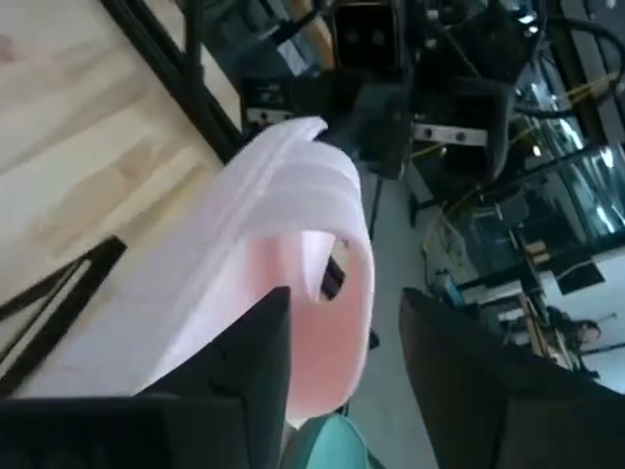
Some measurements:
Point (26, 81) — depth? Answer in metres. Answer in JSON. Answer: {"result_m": 0.443}
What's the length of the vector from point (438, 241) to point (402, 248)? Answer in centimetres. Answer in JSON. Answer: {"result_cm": 116.4}
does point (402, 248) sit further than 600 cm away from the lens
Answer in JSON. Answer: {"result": false}
